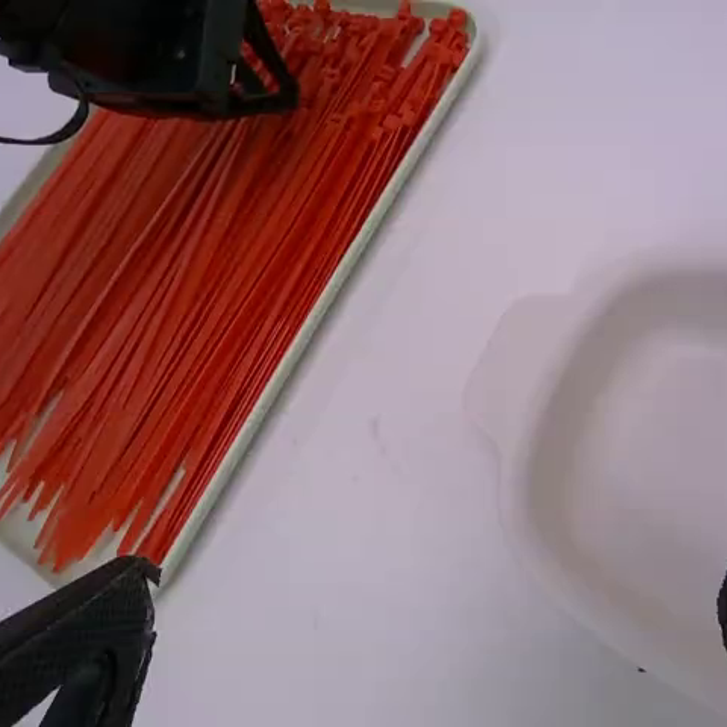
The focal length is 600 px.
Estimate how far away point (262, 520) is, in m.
0.270
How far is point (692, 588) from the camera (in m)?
0.211
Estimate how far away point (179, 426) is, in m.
0.291
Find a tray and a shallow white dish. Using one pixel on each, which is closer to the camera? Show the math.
Tray: pixel (18, 533), depth ≈ 30.0 cm
Shallow white dish: pixel (685, 412), depth ≈ 23.5 cm
Compare the depths: 23.5 < 30.0
Closer to the camera: shallow white dish
